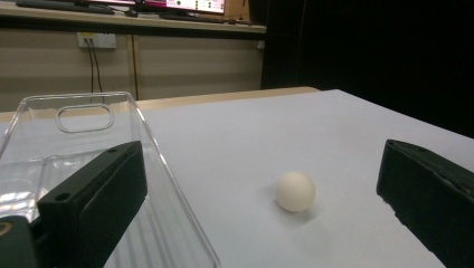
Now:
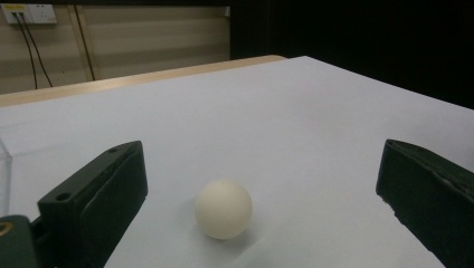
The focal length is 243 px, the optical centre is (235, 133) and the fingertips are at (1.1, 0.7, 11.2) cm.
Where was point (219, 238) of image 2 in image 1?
[291, 210]
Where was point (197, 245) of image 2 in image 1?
[274, 213]
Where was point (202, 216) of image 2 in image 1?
[279, 193]
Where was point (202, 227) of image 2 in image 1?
[279, 201]
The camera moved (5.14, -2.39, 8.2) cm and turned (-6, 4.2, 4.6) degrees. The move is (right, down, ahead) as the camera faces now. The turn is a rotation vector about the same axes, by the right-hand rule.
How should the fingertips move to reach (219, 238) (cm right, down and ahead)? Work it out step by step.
Same point in image 1: (291, 210)
Lens distortion: small
Without the rotation = (291, 210) rotated by (6, -4.2, -4.6) degrees = (276, 178)
Shift in y = 178 - 238 = -60 px
Pixels from centre = 178 - 133 = 45 px
Depth = (focal length × move down - pixels from centre × move ahead) / shift = (243 × (-2.39) - 45 × 8.2) / (-60) = (-580.77 - 369) / (-60) = -949.77 / (-60) = 15.8 cm
Right of the camera = (x - centre x) × depth / focal length = (219 - 235) × 15.8 / 243 = -1.0 cm
Down from the camera = (y - centre y) × depth / focal length = (238 - 133) × 15.8 / 243 = 6.8 cm
From the fingertips = (right, down, depth) - fingertips = (-1.0, 6.8, 15.8) - (1.1, 0.7, 11.2) = (-2.1, 6.1, 4.6) cm
If I closed now, would that point be between the fingertips? no
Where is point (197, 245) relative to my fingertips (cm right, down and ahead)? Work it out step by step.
Same point in image 1: (274, 213)
Lens distortion: small
Without the rotation = (274, 213) rotated by (6, -4.2, -4.6) degrees = (260, 183)
Shift in x = 260 - 197 = 63 px
Pixels from centre = 260 - 235 = 25 px
Depth = (focal length × move right - pixels from centre × move ahead) / shift = (243 × 5.14 - 25 × 8.2) / 63 = (1249.02 - 205) / 63 = 1044.02 / 63 = 16.6 cm
Right of the camera = (x - centre x) × depth / focal length = (197 - 235) × 16.6 / 243 = -2.6 cm
Down from the camera = (y - centre y) × depth / focal length = (245 - 133) × 16.6 / 243 = 7.7 cm
From the fingertips = (right, down, depth) - fingertips = (-2.6, 7.7, 16.6) - (1.1, 0.7, 11.2) = (-3.7, 7.0, 5.4) cm
If I closed now, would that point be between the fingertips? no
